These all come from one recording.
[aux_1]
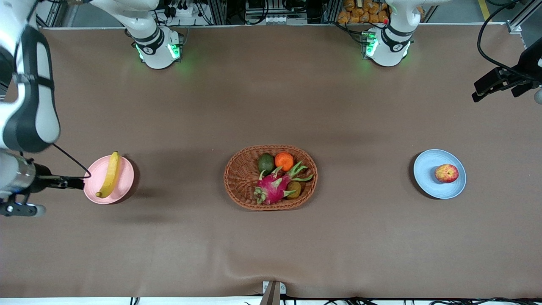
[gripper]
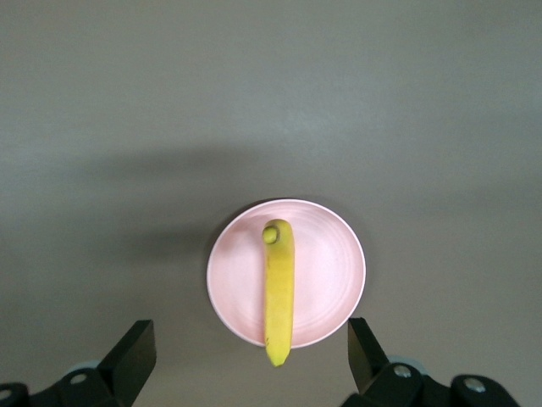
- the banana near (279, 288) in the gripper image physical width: 3.2 cm
